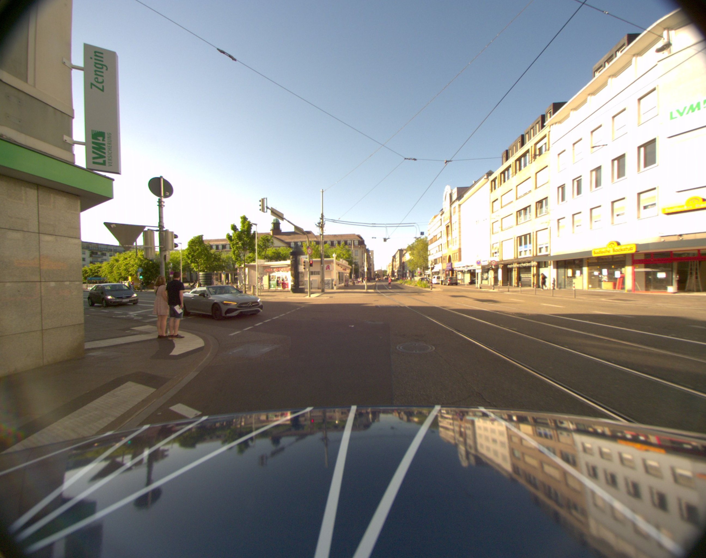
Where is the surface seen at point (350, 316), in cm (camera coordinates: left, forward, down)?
(15, 1040, 145)

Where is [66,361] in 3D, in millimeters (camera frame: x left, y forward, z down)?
(5573, 4790, 1536)

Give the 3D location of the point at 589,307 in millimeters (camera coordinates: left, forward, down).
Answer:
(-11274, 11906, 1248)

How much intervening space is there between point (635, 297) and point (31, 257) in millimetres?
25175

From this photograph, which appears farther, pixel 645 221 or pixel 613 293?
pixel 613 293

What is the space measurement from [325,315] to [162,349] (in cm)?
607

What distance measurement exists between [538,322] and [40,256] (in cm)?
1272

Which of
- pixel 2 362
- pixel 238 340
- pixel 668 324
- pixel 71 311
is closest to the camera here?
pixel 2 362

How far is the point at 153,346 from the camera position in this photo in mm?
6467

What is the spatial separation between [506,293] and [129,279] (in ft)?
192

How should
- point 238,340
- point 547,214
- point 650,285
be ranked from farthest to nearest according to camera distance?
point 547,214, point 650,285, point 238,340

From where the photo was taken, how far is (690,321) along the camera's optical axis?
8310 millimetres

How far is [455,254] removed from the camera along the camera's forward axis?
53885 millimetres

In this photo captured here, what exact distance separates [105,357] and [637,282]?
2721cm

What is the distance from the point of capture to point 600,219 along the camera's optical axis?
63.3ft

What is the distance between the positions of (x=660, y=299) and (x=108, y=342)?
84.4ft

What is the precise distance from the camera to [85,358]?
214 inches

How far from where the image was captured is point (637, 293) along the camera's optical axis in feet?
54.5

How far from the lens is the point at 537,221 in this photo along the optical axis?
87.7 feet

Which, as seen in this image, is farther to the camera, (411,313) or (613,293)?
(613,293)

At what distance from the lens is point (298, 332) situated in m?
7.80

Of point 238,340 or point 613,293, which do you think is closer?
point 238,340

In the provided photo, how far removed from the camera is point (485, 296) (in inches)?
741
